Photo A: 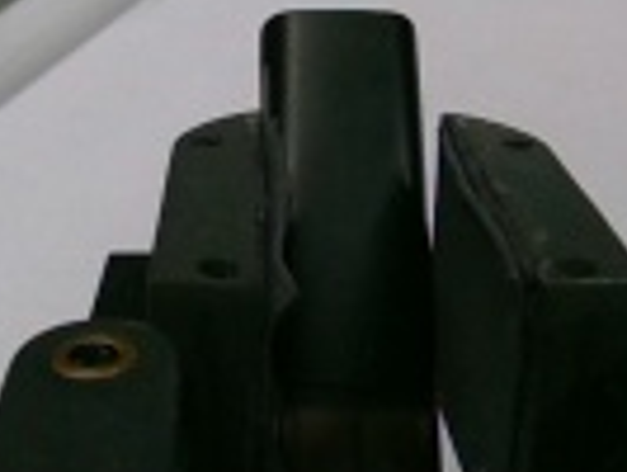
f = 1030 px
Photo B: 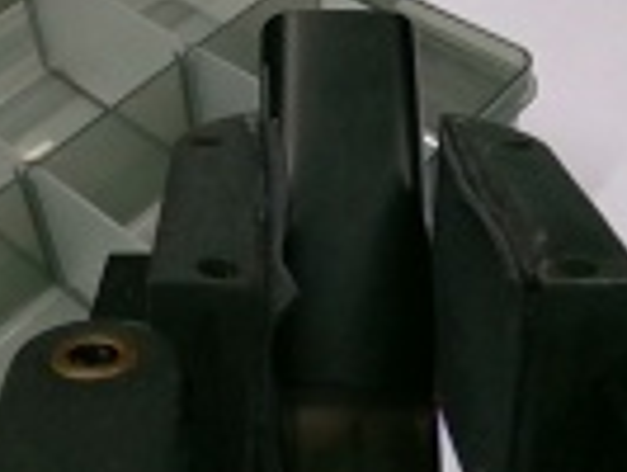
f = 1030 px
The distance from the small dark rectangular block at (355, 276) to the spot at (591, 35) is 22.9cm.
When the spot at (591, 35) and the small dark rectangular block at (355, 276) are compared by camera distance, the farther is the spot at (591, 35).
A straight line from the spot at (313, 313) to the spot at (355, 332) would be 0.4cm long.
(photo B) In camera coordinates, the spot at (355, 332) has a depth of 9.2cm.
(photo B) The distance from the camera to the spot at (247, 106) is 23.3cm.
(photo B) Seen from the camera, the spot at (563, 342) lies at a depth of 7.7cm.
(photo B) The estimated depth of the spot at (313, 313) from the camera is 9.2cm.
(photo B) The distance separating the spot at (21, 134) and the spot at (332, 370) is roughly 20.5cm.
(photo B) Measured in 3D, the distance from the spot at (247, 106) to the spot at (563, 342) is 16.4cm.
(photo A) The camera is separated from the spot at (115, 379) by 7.0cm.
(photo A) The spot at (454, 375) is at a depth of 9.2cm.
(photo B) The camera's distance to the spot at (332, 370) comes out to 9.1cm.
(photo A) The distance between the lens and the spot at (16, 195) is 18.7cm.
